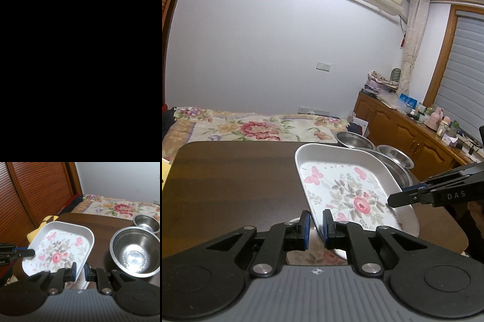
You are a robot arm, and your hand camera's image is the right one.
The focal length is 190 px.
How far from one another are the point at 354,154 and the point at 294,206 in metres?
0.15

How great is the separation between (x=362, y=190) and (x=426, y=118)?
75.61 inches

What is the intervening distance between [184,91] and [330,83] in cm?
179.0

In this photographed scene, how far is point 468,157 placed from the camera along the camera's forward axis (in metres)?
1.29

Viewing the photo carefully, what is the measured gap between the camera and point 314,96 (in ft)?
7.32

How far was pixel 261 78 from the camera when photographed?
1864mm

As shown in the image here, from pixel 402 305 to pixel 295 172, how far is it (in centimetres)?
38.9

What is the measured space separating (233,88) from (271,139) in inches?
48.58

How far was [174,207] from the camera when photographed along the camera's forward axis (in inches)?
9.28

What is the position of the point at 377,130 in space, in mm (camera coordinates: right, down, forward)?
(631, -359, 2081)

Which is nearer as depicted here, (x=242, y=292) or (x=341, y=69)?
(x=242, y=292)

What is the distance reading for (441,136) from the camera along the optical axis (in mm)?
1498

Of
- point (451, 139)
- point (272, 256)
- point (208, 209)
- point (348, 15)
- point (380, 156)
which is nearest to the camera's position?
point (272, 256)

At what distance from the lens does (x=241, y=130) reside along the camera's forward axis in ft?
3.56

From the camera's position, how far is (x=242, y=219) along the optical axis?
10.66 inches

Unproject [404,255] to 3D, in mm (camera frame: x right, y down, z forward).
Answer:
(34, 38, 63)

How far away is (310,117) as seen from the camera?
1506 mm

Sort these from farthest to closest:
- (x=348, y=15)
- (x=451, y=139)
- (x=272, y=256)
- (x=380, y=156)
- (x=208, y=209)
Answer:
(x=348, y=15)
(x=451, y=139)
(x=380, y=156)
(x=208, y=209)
(x=272, y=256)

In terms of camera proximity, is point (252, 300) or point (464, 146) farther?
point (464, 146)

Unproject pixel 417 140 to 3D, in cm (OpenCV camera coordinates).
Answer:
(87.0, -20.0, 153.6)

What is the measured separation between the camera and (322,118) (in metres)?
1.55

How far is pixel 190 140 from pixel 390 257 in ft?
3.49

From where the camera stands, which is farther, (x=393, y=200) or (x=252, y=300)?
(x=393, y=200)
